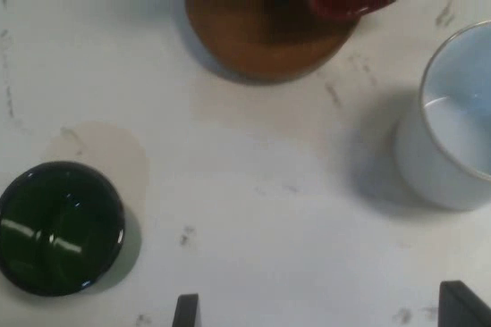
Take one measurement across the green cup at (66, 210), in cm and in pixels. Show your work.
Actual size ≈ 9.0 cm
Edges: (25, 290), (90, 167)
Apparent size = √((90 - 25)² + (290 - 167)²) = 139 px
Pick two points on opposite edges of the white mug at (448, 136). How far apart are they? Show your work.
Actual size ≈ 11.5 cm
Edges: (448, 38), (448, 208)
Apparent size = 208 - 38 = 170 px
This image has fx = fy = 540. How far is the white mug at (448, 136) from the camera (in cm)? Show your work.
Distance from the camera = focal length · actual size / apparent size = 540 · 11.5 / 170 = 36.5 cm
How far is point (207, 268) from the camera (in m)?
0.401
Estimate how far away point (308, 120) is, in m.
0.419
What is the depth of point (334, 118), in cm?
41.7
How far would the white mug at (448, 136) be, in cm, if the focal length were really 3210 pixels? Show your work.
Distance from the camera = focal length · actual size / apparent size = 3210 · 11.5 / 170 = 217.1 cm
